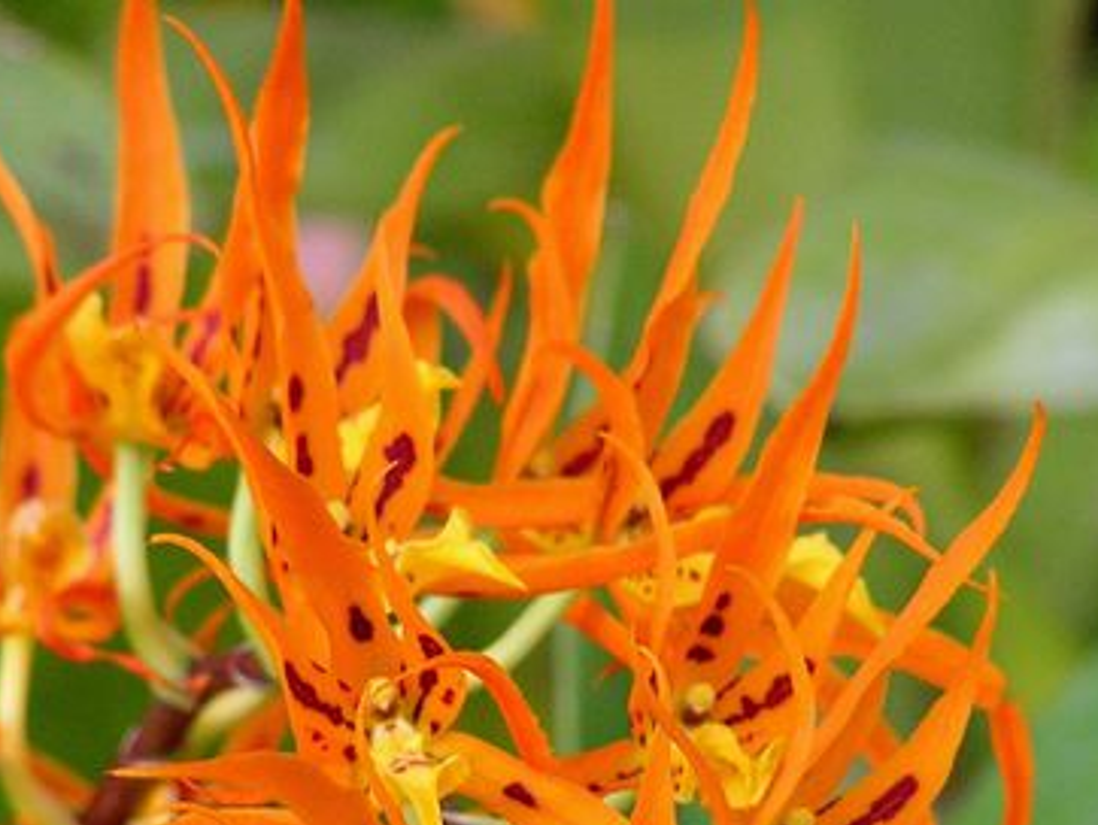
What's the grasp width for the green flower stem at (138, 574)? Answer in mm.
Around 4 millimeters.
What's the 3D distance the yellow petal at (453, 559) to the green flower stem at (138, 574)? Answer in mm.
Around 56 millimeters.
